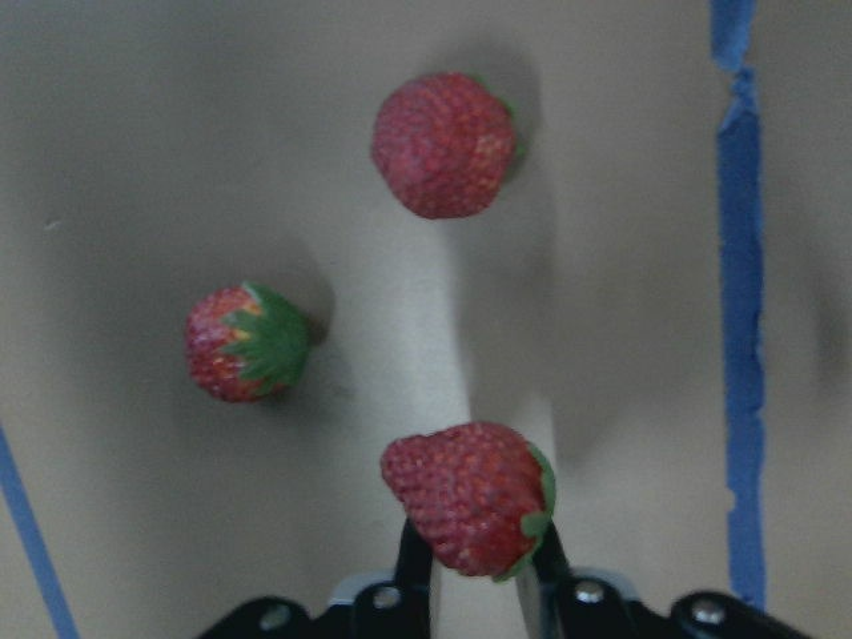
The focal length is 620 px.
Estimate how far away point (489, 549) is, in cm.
12.1
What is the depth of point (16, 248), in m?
0.185
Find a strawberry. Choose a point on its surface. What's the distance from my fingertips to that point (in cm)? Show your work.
Where the fingertips would meet: pixel (474, 544), depth ≈ 16.0 cm
Strawberry: pixel (474, 486), depth ≈ 12.3 cm
Ahead = object depth - fingertip depth = 12.3 - 16.0 = -3.7 cm
Right of the fingertips ≈ -0.3 cm
Down from the fingertips ≈ -2.5 cm
Distance = √(ahead² + right² + down²) = √((-3.7)² + (-0.3)² + (-2.5)²) = 4.5 cm
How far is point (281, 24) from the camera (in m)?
0.154
